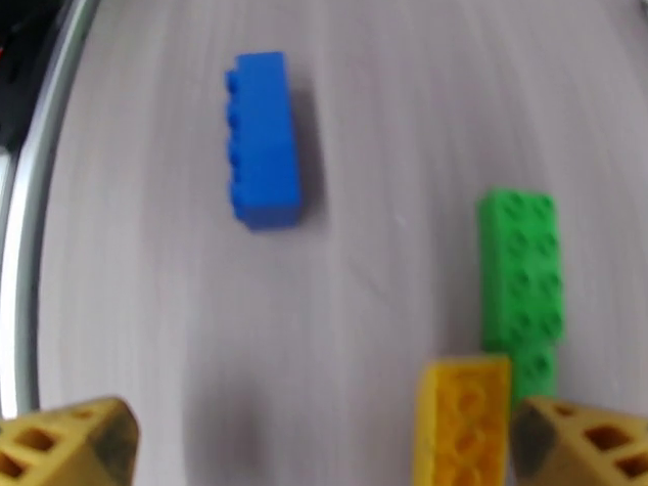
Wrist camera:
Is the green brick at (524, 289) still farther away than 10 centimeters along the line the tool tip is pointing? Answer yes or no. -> No.
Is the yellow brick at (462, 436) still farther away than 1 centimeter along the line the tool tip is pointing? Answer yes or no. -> Yes.
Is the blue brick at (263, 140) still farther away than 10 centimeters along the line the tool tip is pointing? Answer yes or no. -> No.
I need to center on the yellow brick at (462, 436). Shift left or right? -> right
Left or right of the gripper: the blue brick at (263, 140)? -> left
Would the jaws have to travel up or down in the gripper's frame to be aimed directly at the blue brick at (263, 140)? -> up
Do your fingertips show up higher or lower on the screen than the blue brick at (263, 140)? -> Lower.
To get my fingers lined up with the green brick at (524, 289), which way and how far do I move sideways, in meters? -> right by 0.073
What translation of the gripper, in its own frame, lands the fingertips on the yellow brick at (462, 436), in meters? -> right by 0.045 / down by 0.043 / forward by 0.024
